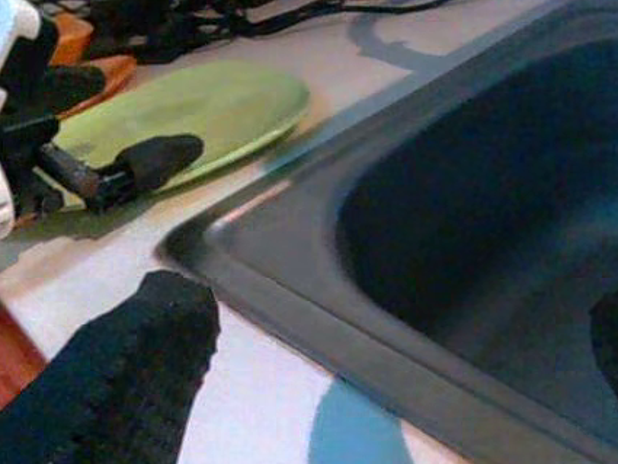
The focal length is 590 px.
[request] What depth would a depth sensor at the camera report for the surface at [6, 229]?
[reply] 268 mm
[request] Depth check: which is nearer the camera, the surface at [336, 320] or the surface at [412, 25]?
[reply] the surface at [336, 320]
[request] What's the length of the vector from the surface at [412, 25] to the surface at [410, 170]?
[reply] 233 mm
